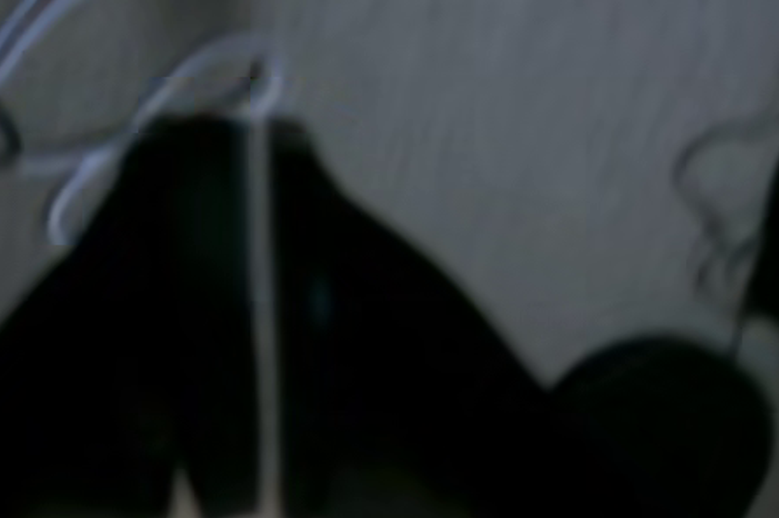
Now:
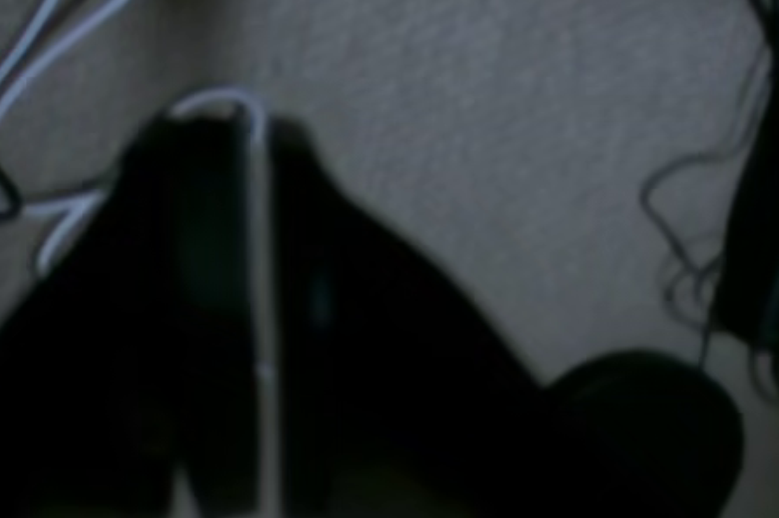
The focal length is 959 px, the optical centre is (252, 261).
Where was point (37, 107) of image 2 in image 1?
[51, 54]
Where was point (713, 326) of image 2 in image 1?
[748, 310]
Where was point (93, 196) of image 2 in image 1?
[105, 154]
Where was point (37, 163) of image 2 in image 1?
[50, 112]
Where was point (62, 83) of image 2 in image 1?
[75, 29]
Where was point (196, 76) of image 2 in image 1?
[215, 24]
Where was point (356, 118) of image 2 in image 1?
[378, 75]
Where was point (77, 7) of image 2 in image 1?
out of view
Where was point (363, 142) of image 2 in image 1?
[385, 101]
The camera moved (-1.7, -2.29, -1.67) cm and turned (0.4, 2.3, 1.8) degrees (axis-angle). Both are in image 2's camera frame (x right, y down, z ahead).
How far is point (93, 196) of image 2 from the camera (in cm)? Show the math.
Match in image 1: (105, 154)
Lens distortion: small
With the camera's turn undone = (105, 154) rotated by (-0.4, -2.3, -1.8) degrees = (62, 165)
Shift in x = 62 - 93 = -31 px
Pixels from centre = 62 - 252 = -190 px
Depth = (focal length * move right - pixels from centre * move ahead) / shift = (959 * (-1.7) - (-190) * (-1.67)) / (-31) = (-1630.3 - 317.3) / (-31) = -1947.6 / (-31) = 62.8 cm
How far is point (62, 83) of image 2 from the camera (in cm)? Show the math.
Match in image 1: (75, 29)
Lens distortion: small
With the camera's turn undone = (75, 29) rotated by (-0.4, -2.3, -1.8) degrees = (28, 40)
Shift in y = 40 - 83 = -43 px
Pixels from centre = 40 - 261 = -221 px
Depth = (focal length * move down - pixels from centre * move ahead) / shift = (959 * (-2.29) - (-221) * (-1.67)) / (-43) = (-2196.11 - 369.07) / (-43) = -2565.18 / (-43) = 59.7 cm
